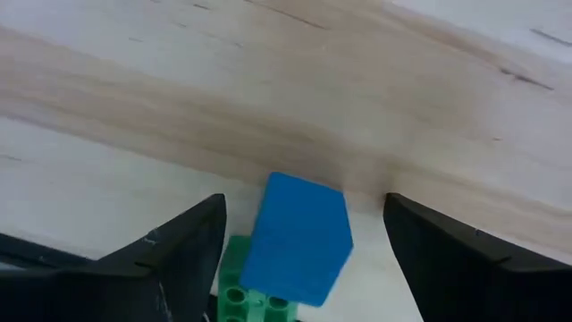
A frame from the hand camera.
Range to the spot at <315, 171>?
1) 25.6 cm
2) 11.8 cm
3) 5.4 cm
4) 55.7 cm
2)
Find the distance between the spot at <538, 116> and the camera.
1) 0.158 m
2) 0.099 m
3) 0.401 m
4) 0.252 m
2)
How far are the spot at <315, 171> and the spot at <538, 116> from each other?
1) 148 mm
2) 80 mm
2)
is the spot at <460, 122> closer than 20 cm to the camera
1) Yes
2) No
1)
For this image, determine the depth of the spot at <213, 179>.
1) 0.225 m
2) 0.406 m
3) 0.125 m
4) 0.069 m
3)
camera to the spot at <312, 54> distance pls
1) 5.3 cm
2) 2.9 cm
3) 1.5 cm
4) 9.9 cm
4)
